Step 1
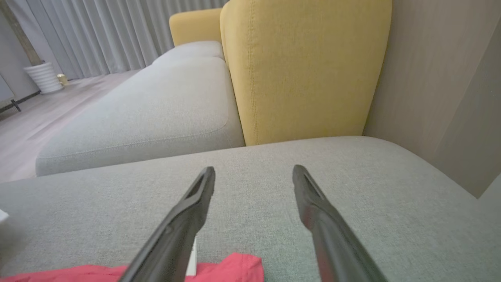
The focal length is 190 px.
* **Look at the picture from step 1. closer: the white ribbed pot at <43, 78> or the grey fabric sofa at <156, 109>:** the grey fabric sofa
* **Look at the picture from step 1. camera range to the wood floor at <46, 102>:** 217.6 cm
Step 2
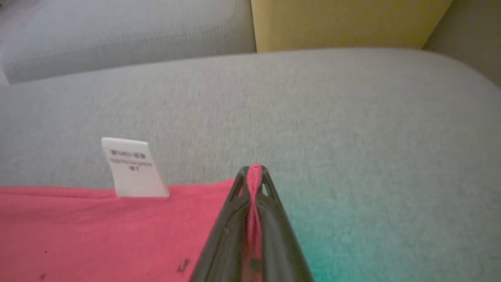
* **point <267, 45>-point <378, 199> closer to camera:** point <378, 199>
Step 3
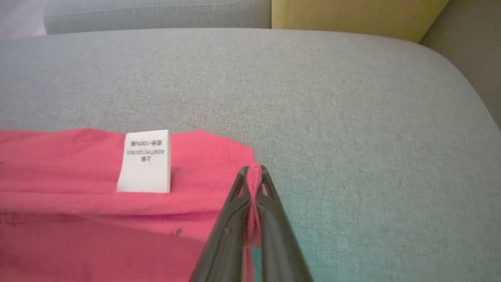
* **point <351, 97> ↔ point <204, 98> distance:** 16.0 cm
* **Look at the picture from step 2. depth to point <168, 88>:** 20.2 cm
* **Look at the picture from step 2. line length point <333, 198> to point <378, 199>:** 2.9 cm
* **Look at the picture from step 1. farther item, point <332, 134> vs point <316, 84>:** point <332, 134>
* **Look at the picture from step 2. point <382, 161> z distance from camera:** 14.0 cm
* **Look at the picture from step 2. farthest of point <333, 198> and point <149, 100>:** point <149, 100>
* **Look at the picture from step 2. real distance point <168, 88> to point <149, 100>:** 2.4 cm
